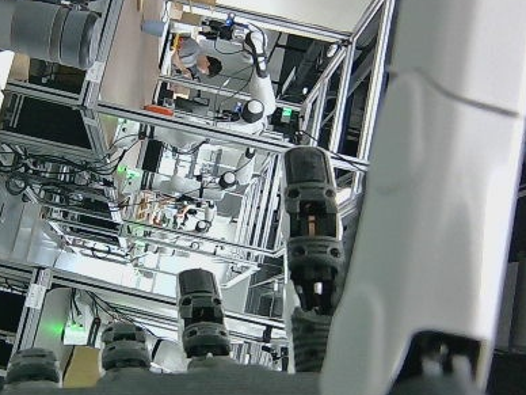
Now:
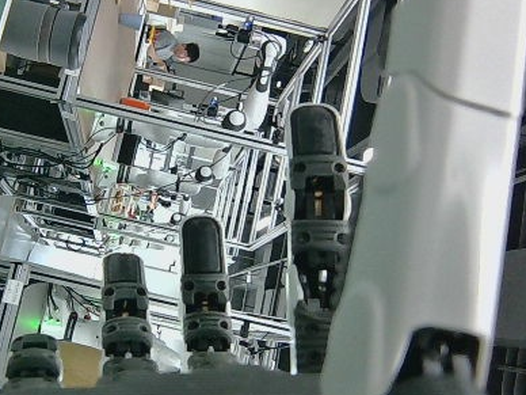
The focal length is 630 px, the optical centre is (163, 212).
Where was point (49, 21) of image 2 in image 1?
[60, 21]
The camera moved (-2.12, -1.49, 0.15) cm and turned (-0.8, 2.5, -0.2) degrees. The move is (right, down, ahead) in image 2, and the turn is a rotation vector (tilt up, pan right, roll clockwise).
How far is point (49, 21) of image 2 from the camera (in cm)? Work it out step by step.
Same point in image 1: (60, 21)
Lens distortion: small
Corrected for the turn = (60, 21) rotated by (0.8, -2.5, 0.2) degrees = (32, 9)
Shift in x = 32 - 49 = -17 px
Pixels from centre = 32 - 163 = -131 px
Depth = (focal length × move right - pixels from centre × move ahead) / shift = (630 × (-2.12) - (-131) × 0.15) / (-17) = (-1335.6 - (-19.65)) / (-17) = -1315.95 / (-17) = 77.4 cm
